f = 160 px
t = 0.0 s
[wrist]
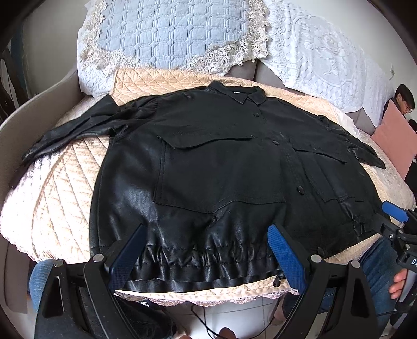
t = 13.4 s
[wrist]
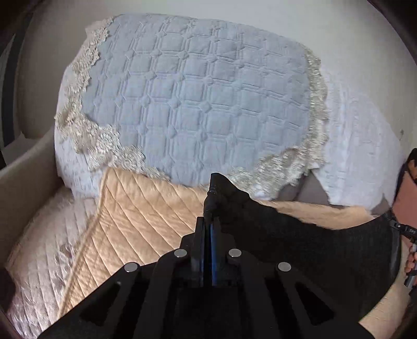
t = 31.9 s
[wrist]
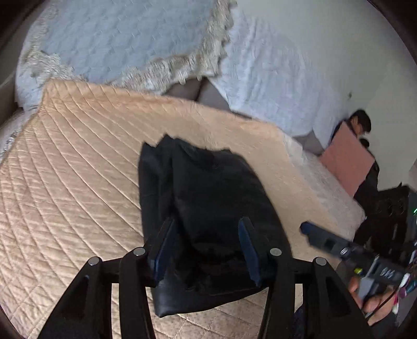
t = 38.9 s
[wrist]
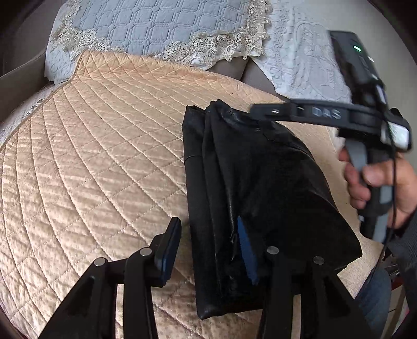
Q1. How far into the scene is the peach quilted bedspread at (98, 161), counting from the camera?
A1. 131 mm

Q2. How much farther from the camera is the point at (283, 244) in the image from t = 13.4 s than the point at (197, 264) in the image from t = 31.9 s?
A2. 33 mm

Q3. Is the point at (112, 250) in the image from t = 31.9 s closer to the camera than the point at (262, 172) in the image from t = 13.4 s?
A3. yes

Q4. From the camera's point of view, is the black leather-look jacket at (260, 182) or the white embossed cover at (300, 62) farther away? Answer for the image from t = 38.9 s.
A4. the white embossed cover

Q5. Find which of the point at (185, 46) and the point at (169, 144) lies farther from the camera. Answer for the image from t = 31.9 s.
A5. the point at (185, 46)

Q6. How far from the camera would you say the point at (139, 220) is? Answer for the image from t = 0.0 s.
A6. 152 mm

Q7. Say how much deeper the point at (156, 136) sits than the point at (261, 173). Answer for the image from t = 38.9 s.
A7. 44 mm

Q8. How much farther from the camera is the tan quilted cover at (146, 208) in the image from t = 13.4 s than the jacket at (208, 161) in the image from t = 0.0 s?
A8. 58 mm

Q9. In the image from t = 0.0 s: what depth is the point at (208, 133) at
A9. 267 mm

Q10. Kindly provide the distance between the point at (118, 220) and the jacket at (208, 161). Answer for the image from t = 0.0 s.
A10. 139 mm

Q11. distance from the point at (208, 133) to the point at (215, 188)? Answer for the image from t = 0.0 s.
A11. 115 mm

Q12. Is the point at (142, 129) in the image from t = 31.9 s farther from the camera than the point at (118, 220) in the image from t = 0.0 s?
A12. yes

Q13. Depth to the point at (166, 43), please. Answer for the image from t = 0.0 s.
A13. 363 mm

